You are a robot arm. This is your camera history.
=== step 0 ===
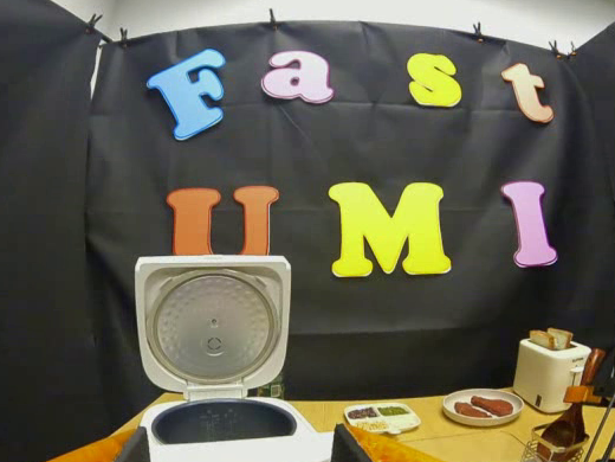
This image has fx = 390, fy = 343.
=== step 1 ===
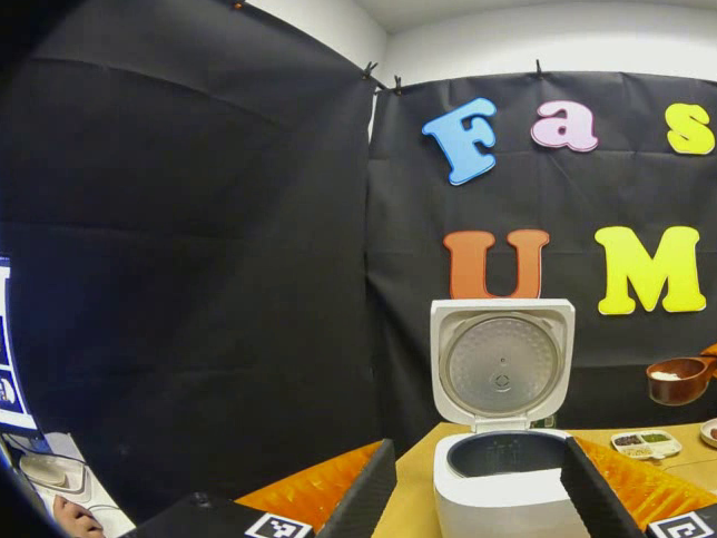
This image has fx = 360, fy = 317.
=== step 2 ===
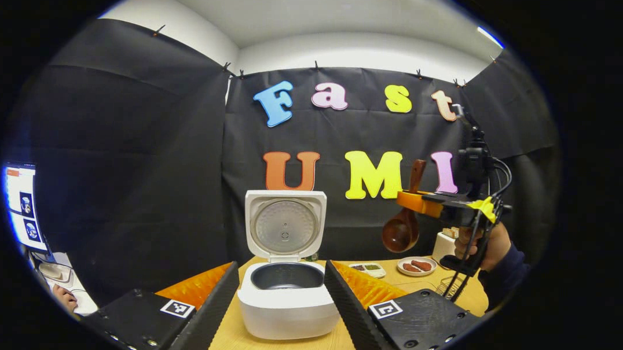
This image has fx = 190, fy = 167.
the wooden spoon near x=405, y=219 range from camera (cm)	31.9
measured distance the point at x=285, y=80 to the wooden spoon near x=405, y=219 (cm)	123.0
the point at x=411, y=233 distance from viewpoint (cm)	30.0
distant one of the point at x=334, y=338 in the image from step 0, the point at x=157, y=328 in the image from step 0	point at x=334, y=338 in the image from step 0
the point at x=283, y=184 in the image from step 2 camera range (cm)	105.3
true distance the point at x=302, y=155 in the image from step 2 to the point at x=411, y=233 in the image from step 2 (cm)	86.0
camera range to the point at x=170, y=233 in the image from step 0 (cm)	106.3
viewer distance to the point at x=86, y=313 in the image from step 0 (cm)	94.8
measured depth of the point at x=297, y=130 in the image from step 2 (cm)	110.4
